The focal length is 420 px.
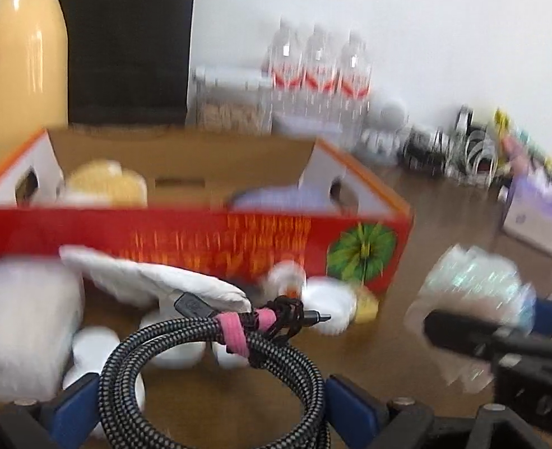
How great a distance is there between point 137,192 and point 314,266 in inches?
5.94

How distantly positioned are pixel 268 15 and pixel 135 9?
24.4 cm

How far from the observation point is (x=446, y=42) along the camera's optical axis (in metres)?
0.758

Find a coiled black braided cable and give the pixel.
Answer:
(219, 346)

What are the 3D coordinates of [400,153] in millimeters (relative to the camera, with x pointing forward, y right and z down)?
(795, 246, -143)

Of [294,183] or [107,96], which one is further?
[107,96]

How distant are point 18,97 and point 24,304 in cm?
34.0

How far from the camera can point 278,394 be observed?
0.735ft

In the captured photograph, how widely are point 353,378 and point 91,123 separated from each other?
0.534 metres

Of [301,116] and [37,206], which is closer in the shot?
[37,206]

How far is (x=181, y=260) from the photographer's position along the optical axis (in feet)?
0.919

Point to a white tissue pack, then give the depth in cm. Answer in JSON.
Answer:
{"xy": [18, 329], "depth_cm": 18.0}

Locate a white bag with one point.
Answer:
(152, 278)

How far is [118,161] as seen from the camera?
458mm

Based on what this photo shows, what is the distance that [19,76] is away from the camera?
0.408 metres

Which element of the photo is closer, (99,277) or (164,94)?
(99,277)

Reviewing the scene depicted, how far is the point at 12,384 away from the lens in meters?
0.172

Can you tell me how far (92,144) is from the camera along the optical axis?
0.440m

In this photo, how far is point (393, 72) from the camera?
76.7cm

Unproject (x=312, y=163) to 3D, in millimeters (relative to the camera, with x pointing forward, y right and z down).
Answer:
(505, 46, -74)
